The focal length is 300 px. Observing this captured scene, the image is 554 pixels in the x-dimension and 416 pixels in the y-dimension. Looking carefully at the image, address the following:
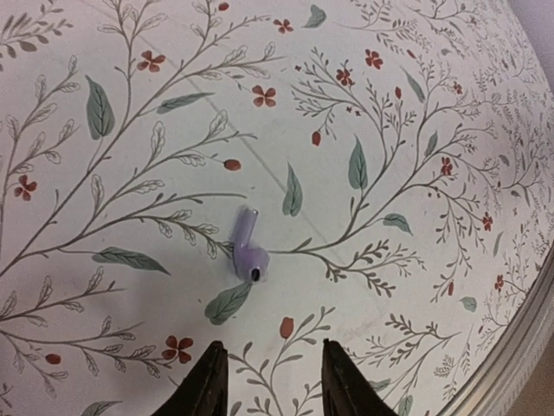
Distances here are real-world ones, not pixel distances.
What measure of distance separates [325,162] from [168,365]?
13.0 centimetres

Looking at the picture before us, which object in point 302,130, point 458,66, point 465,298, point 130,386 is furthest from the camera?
point 458,66

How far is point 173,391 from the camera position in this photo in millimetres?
115

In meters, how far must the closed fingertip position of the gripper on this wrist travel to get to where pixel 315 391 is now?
0.073

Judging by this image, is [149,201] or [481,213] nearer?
[149,201]

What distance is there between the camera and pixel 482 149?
0.222 meters

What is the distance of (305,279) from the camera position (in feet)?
0.477

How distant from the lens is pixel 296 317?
141mm

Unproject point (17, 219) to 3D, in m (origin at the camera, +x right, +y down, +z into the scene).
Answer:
(-0.117, 0.007, 0.099)

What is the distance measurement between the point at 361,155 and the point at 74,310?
170 mm

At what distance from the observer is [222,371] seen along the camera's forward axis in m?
0.083

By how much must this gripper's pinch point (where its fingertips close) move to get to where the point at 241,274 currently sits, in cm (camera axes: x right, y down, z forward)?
(-1.5, -1.9, 4.1)

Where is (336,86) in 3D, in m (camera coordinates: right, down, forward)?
(0.037, -0.071, 0.167)

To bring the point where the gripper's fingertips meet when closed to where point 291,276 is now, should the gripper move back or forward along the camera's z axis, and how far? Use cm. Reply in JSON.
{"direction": "forward", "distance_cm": 4.9}

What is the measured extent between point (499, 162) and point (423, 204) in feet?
0.456

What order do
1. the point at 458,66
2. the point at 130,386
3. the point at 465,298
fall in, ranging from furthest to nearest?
1. the point at 458,66
2. the point at 465,298
3. the point at 130,386

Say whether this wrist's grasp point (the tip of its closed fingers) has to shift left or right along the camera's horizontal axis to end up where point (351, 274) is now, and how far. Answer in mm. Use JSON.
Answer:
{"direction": "right", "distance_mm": 42}

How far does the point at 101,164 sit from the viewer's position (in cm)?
11.7

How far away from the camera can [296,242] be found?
146 mm

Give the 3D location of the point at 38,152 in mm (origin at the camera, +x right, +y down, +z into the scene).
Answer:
(-109, -24, 106)

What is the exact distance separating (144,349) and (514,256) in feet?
1.071

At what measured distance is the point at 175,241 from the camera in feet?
0.412

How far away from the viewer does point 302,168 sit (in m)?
0.152

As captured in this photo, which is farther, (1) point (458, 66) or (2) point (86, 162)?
(1) point (458, 66)

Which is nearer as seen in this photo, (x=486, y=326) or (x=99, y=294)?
(x=99, y=294)

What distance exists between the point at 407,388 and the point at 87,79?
0.879 ft

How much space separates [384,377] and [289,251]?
10.8 cm
